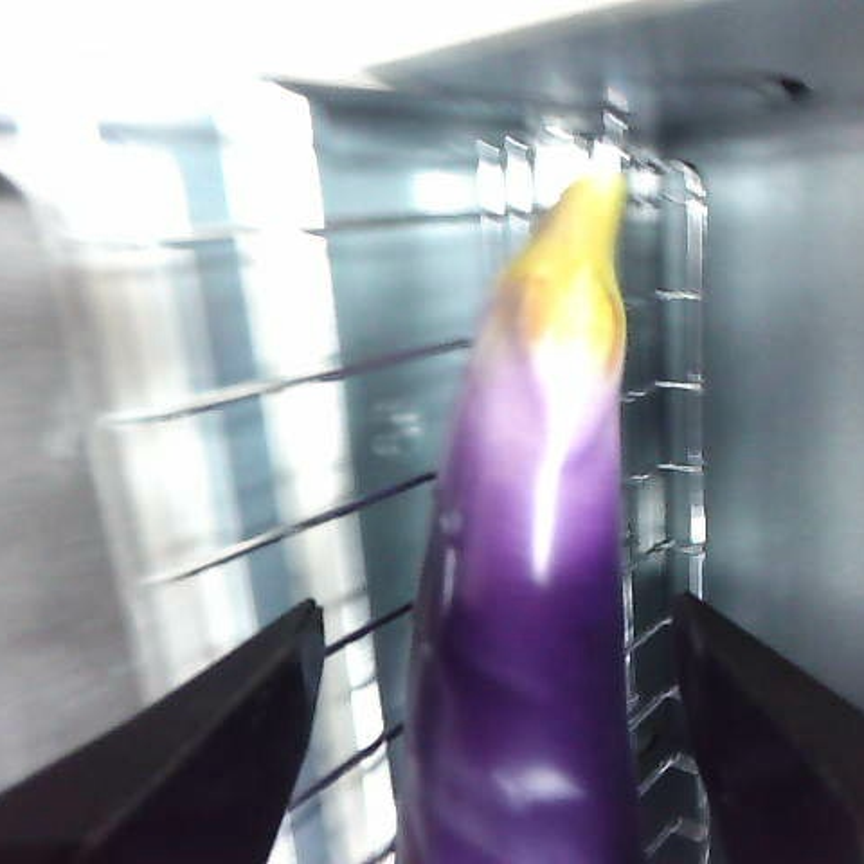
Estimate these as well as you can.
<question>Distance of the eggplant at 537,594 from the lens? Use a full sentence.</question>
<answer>The photo places the eggplant at 537,594 at a depth of 3.9 in.</answer>
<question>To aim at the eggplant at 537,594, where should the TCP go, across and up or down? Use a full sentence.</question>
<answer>Centering the claw on the eggplant at 537,594 means moving it 0.2 in to the right and 0.7 in up.</answer>
